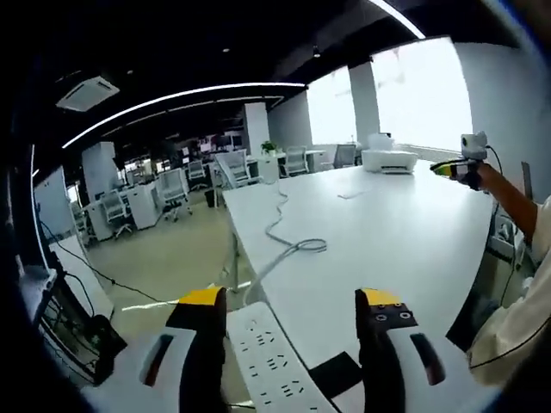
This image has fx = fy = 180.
[INFO] camera depth of the spot at pixel (402, 133) (m): 2.34
[INFO] range to the spot at pixel (248, 256) (m): 0.41
[INFO] nearest pick (the spot at pixel (211, 134), the spot at pixel (439, 156)): spot at pixel (439, 156)
[INFO] deeper of the spot at pixel (410, 181) and the spot at pixel (200, 239): spot at pixel (200, 239)
[INFO] estimated depth of the spot at pixel (390, 80) (m): 2.11
